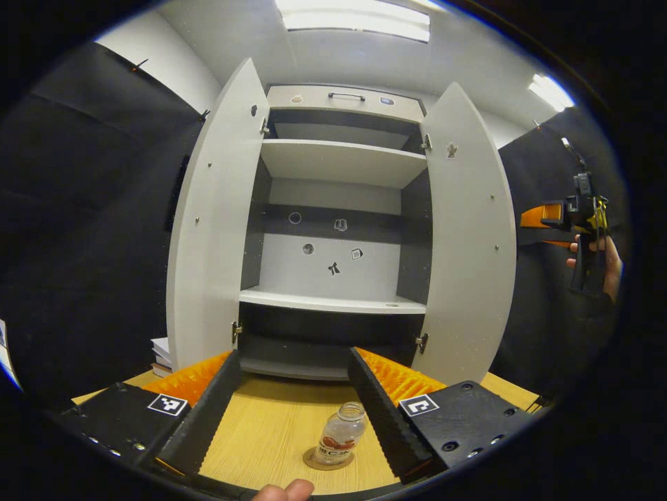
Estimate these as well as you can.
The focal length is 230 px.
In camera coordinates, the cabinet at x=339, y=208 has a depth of 29 in.
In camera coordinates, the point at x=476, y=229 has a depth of 14 in.
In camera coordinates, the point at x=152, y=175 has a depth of 27 in.
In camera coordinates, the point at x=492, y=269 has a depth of 12 in.
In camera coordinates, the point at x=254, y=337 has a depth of 25 in.
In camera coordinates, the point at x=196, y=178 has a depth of 9 in.
